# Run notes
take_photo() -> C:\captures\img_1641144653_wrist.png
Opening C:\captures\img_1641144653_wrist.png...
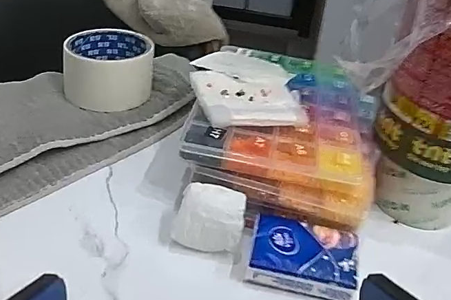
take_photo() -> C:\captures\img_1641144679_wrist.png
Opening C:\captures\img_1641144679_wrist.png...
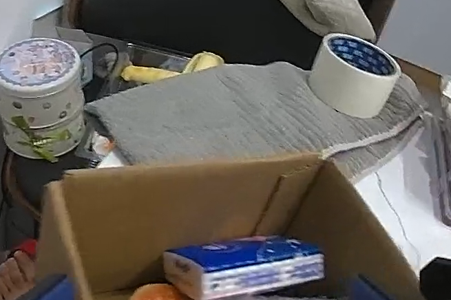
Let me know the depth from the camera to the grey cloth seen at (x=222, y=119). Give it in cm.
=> Close to 43.3 cm.
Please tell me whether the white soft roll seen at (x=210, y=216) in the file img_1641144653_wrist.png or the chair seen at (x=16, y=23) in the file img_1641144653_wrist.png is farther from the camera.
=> The chair is the farther one.
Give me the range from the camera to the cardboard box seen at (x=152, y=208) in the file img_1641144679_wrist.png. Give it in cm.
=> Somewhere near 24.7 cm.
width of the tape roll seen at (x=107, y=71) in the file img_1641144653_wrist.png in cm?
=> I'd put it at 8.3 cm.
